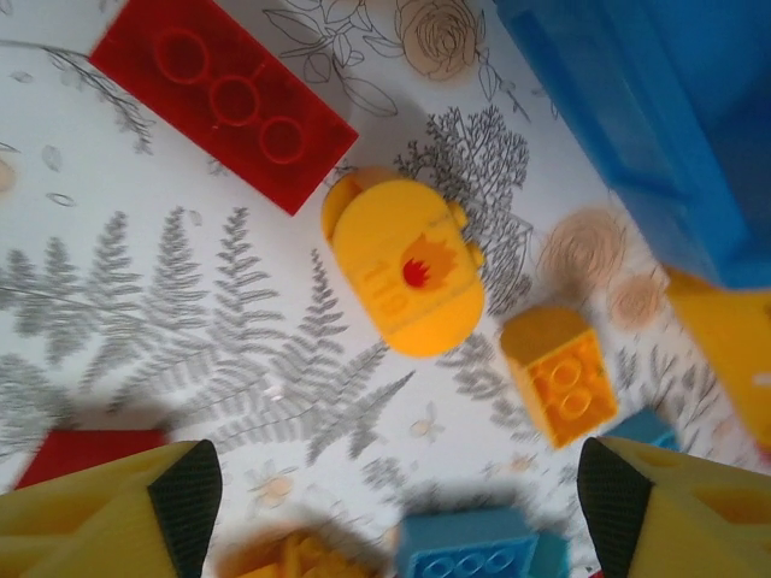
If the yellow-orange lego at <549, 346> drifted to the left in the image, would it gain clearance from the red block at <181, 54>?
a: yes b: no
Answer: b: no
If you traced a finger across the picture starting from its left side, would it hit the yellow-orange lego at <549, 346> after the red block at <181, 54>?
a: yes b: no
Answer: a: yes
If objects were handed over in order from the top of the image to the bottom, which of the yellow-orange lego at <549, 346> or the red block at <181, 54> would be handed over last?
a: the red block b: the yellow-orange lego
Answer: b: the yellow-orange lego
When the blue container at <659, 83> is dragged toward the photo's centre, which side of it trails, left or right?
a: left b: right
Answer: b: right
